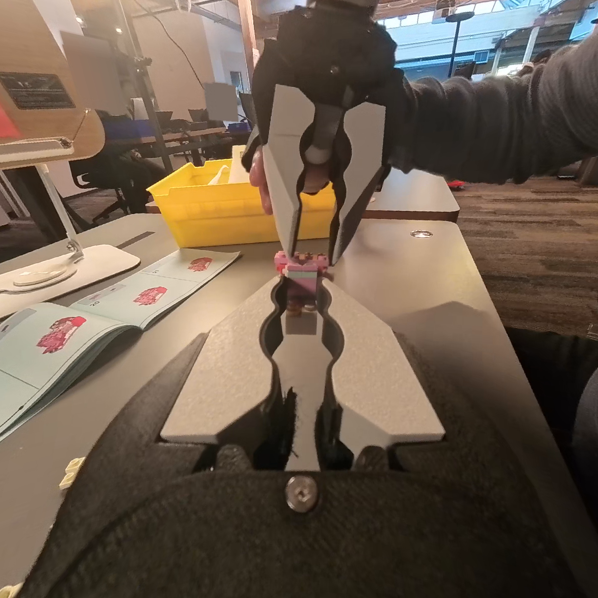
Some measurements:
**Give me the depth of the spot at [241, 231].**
It's roughly 18.3 inches from the lens.

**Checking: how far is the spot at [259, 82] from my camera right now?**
About 6.4 inches.

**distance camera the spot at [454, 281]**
Somewhere near 13.1 inches.

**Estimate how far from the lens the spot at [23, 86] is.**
That's 14.5 inches.

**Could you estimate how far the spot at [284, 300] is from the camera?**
Approximately 5.1 inches.

